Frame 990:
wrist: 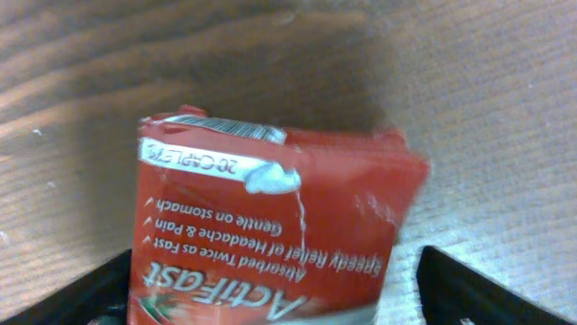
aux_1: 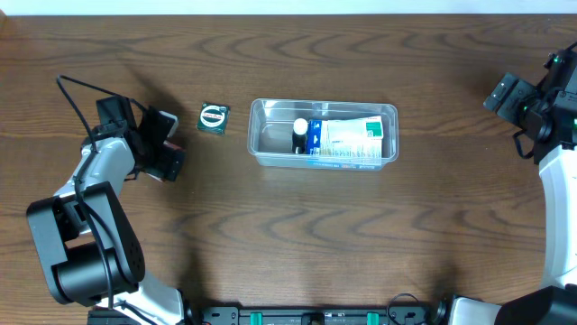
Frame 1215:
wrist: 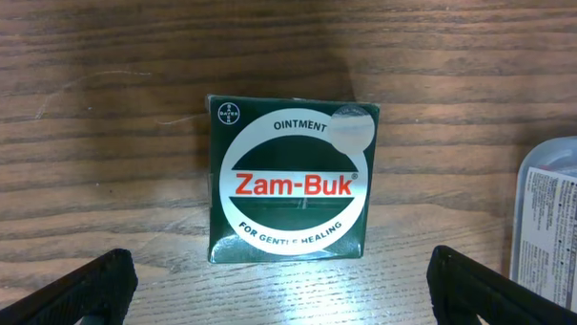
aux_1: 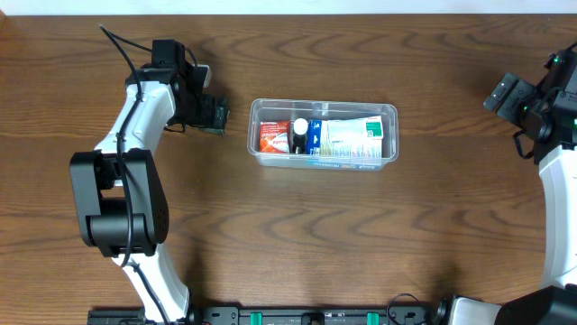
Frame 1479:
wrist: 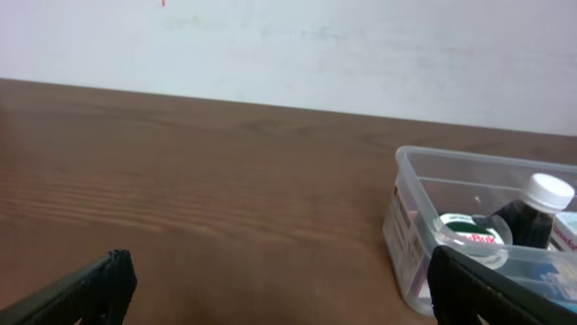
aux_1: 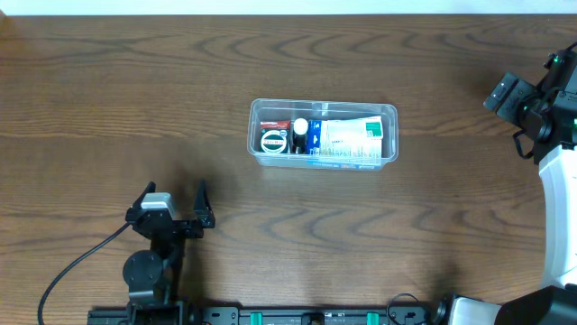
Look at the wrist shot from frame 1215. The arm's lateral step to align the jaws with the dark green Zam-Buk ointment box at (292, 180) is 7mm right.
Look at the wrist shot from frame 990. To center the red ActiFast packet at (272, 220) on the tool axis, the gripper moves 0mm right and 29mm up.
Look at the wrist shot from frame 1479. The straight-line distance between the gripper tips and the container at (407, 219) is 212mm.
